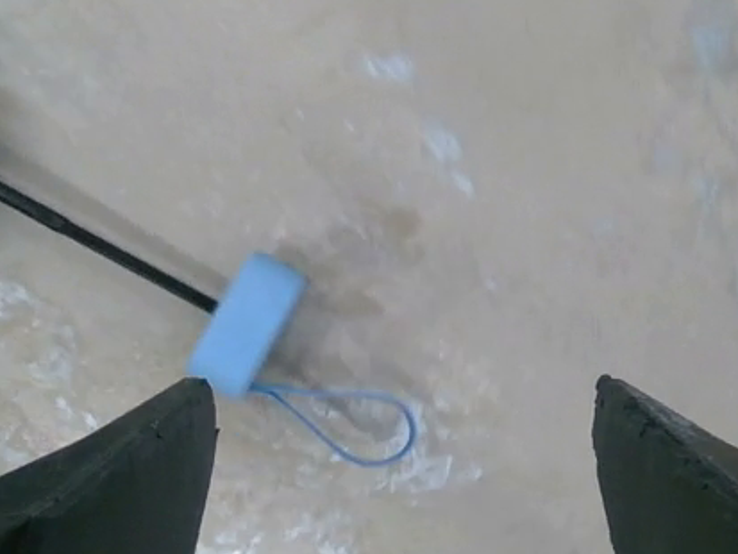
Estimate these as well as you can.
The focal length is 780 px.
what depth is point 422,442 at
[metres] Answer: ~0.322 m
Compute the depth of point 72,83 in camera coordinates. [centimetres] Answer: ~31.1 cm
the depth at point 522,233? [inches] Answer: ~12.7 in
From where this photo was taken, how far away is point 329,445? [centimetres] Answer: ~32.0 cm
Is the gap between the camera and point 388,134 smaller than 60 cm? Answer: Yes
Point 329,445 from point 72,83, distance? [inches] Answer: ~6.9 in
